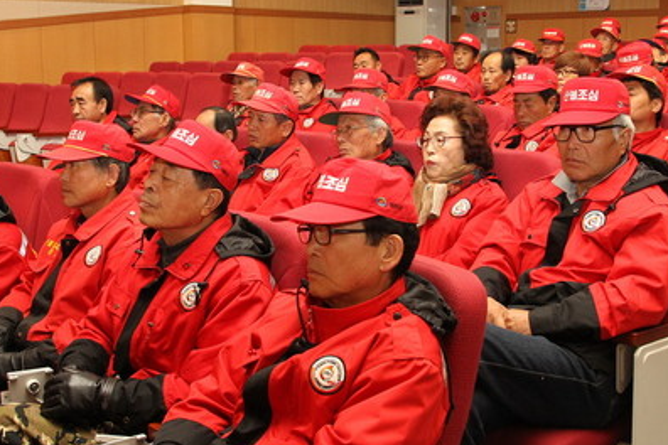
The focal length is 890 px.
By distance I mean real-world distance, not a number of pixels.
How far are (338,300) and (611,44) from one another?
21.2 ft

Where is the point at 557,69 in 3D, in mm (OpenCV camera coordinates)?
(1135, -775, 4464)

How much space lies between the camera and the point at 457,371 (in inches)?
58.4

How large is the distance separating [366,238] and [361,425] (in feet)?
1.09

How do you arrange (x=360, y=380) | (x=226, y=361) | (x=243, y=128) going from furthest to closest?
(x=243, y=128) → (x=226, y=361) → (x=360, y=380)

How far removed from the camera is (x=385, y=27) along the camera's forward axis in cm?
1267

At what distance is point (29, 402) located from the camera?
190 cm

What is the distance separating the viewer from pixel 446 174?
2.70m

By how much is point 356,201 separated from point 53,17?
859 centimetres

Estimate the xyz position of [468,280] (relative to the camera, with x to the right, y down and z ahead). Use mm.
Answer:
(231, 100, 1520)

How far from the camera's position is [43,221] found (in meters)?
2.99

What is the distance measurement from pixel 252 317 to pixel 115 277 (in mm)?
471

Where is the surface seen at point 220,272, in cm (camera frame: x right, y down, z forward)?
(-25, 11, 193)

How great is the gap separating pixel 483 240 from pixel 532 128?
1311 mm

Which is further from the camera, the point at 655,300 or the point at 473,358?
the point at 655,300

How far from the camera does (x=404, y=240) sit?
155cm

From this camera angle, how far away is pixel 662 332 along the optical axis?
6.44 ft

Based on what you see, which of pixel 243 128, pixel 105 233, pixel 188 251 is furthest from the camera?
pixel 243 128

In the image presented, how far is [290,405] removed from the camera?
1.54 m

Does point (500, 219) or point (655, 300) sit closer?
point (655, 300)

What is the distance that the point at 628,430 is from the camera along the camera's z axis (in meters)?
1.99

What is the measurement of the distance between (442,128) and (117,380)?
1303 mm

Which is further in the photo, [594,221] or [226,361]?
[594,221]
